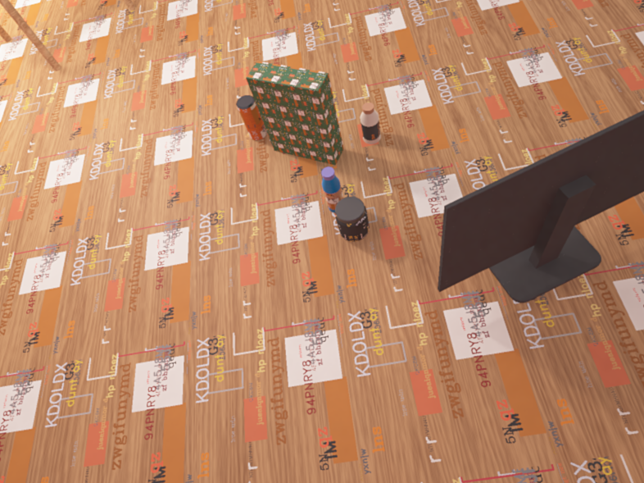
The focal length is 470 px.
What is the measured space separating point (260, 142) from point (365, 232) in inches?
18.18

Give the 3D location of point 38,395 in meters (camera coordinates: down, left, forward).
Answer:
(0.363, 0.667, 1.116)

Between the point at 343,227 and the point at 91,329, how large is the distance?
67.8 cm

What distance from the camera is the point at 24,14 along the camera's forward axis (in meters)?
2.015

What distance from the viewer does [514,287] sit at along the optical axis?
3.396ft

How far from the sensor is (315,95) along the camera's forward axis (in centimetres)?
109.4

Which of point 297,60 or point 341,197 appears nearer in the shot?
point 341,197

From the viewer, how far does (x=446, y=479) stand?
88.5 centimetres

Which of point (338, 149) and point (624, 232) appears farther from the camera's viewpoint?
point (338, 149)

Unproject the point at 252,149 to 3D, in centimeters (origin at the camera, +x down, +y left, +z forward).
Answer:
(-26.9, 20.3, 139.0)

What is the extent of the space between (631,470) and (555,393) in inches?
6.56

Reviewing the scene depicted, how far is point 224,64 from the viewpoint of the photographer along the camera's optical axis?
1609 millimetres

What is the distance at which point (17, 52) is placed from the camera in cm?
187.6

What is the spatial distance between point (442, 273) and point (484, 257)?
0.100 meters

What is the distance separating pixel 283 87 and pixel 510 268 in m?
0.663

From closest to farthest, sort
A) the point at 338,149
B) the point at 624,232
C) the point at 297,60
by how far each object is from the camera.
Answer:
the point at 624,232
the point at 338,149
the point at 297,60

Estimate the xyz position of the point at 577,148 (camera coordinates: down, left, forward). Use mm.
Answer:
(-147, -400, 747)

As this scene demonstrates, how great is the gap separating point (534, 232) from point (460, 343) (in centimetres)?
27.3

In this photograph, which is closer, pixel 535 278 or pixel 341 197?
pixel 535 278

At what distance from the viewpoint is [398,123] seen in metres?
1.341

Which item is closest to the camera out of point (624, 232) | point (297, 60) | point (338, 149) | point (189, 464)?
point (189, 464)

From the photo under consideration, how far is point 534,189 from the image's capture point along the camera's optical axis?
80.1cm

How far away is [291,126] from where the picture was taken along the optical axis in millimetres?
1237
